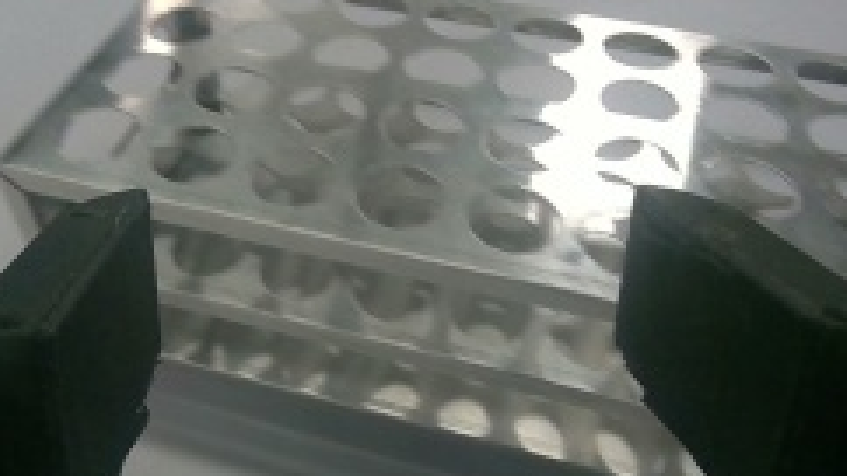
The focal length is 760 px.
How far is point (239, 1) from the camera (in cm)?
21.0
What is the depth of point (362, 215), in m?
0.15
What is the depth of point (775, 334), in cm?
7.4
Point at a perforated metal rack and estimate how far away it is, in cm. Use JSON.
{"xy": [390, 141], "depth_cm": 16.7}
